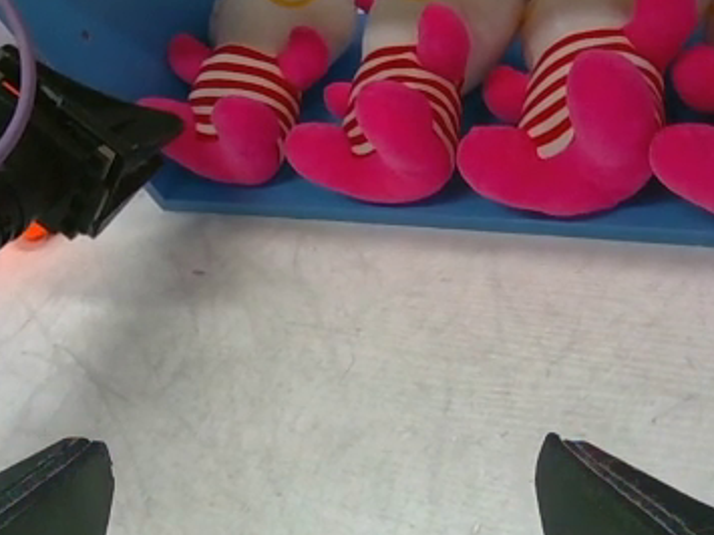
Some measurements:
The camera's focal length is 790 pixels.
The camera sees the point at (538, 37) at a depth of forty-five centimetres.
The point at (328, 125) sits forty-nine centimetres from the camera.
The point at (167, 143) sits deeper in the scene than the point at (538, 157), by eight centimetres.
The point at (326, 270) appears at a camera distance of fifty-one centimetres.
